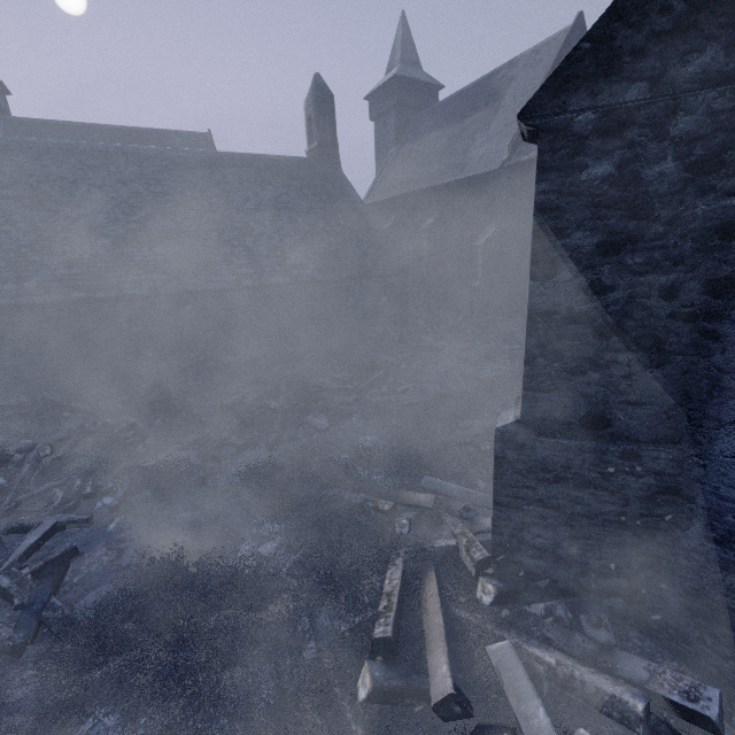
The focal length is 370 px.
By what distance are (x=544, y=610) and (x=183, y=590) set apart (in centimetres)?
380

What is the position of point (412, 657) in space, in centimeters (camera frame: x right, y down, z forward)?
(43, 275, 348)

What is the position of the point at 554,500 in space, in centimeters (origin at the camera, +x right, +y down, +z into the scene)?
(172, 122, 339)

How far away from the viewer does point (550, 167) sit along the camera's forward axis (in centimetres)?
270

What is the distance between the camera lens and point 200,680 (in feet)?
10.1

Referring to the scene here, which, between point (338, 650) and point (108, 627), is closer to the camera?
point (338, 650)

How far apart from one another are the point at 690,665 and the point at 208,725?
400 cm

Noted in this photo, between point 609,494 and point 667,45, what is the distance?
10.6ft

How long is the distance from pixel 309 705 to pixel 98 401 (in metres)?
10.1

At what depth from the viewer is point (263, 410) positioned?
8.52m

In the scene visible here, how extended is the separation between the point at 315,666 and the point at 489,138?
21.5m

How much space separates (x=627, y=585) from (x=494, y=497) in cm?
135

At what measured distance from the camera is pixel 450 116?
891 inches

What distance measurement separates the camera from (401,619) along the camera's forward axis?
3645 mm

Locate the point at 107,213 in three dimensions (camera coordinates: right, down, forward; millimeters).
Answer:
(-10191, -6052, 14398)

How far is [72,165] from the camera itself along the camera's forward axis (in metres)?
15.4

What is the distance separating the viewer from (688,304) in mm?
2607

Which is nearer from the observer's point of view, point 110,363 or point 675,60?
point 675,60

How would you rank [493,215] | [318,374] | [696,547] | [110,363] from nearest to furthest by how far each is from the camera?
1. [696,547]
2. [318,374]
3. [110,363]
4. [493,215]

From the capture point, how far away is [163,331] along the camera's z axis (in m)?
13.7

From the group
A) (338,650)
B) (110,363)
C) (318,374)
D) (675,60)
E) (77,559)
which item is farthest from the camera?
(110,363)

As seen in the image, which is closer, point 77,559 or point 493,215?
point 77,559

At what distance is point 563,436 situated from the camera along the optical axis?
322 centimetres
